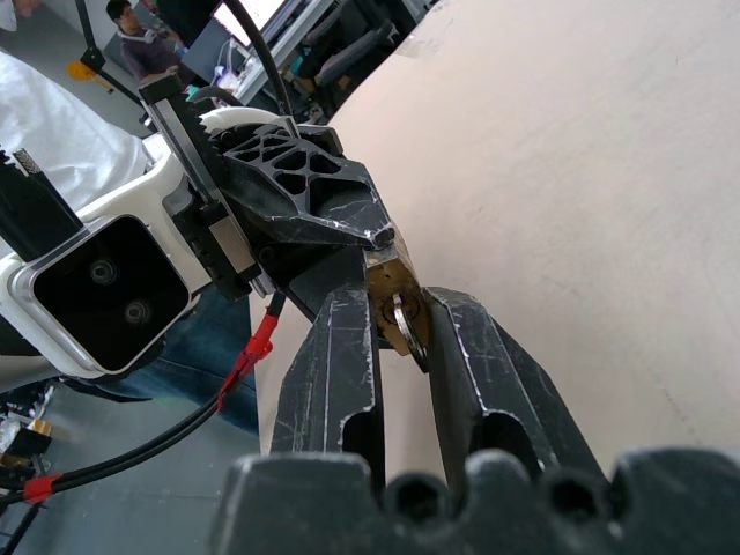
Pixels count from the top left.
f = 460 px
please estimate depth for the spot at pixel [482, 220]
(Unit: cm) 29.8
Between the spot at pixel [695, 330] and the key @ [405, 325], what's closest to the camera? key @ [405, 325]
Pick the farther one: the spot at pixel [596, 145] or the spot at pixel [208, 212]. spot at pixel [596, 145]
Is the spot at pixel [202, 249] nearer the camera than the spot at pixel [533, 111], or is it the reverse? spot at pixel [202, 249]
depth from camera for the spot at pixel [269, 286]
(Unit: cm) 15.6
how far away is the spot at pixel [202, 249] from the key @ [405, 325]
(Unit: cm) 8.1
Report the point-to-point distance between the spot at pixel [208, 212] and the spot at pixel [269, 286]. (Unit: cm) 3.4
